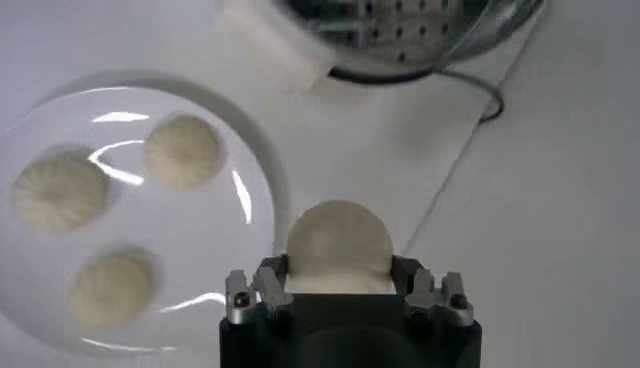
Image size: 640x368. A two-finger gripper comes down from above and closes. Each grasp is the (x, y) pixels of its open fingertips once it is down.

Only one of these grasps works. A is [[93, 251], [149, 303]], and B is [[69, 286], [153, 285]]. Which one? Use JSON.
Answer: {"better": "B", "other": "slips"}

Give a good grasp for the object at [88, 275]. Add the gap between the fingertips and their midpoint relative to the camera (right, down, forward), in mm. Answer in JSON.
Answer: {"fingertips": [[84, 264], [143, 313]], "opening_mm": 90, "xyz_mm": [-251, 125, 390]}

